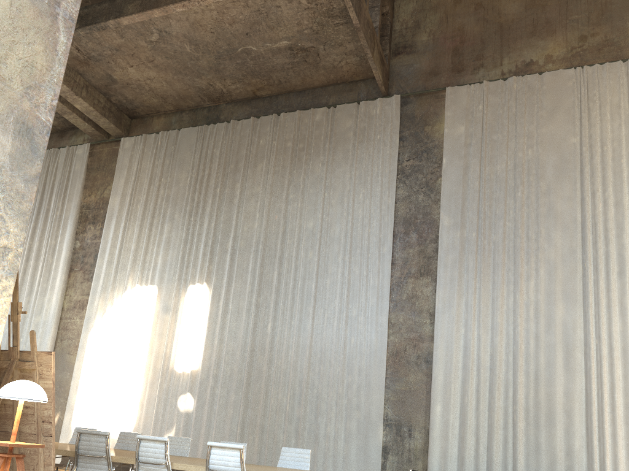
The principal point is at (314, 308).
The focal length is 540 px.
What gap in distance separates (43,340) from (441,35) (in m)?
12.1

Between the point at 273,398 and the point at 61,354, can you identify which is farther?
the point at 61,354

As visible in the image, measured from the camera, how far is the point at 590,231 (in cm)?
969

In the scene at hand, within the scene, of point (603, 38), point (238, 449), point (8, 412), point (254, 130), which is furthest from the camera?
point (254, 130)

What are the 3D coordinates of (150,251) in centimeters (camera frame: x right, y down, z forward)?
(-402, -141, 1325)

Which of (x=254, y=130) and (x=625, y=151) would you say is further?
(x=254, y=130)

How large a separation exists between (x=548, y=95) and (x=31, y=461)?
10.9 metres

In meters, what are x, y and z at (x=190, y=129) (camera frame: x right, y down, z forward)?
(-3.17, -4.60, 13.83)

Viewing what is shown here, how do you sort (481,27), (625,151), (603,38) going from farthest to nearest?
(481,27) > (603,38) > (625,151)

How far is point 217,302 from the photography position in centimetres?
1216

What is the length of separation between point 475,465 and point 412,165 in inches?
243

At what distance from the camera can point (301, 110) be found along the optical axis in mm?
12700

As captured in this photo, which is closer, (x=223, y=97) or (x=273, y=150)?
(x=273, y=150)

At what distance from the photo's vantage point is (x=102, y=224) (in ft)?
47.0

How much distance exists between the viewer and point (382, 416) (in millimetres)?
10171

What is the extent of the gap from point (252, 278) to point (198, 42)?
17.4 ft

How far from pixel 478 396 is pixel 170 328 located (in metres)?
6.90

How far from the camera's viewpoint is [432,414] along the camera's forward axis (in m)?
9.82

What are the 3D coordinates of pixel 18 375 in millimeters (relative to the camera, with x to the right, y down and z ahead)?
(-2028, 457, 3693)

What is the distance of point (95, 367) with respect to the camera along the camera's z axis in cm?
1286

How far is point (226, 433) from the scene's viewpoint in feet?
36.7

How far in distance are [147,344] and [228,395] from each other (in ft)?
8.26

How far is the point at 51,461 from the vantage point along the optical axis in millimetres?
3596
